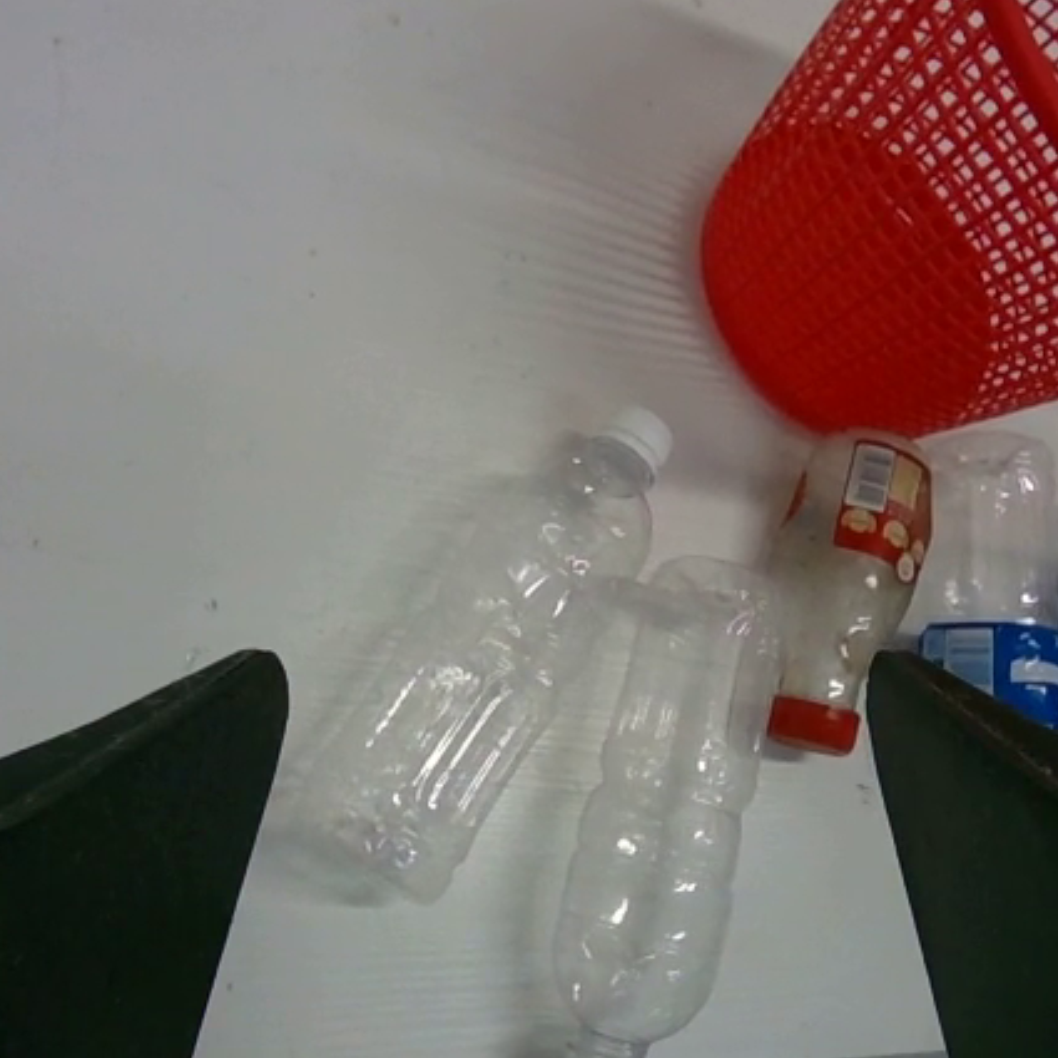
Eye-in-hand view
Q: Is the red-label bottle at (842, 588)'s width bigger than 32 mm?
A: Yes
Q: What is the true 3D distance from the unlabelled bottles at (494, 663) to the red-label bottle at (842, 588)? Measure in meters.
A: Around 0.16 m
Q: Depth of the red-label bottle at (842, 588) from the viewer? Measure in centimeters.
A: Around 43 cm
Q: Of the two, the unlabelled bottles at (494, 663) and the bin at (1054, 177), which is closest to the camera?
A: The bin
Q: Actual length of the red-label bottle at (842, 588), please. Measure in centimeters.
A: Around 15 cm
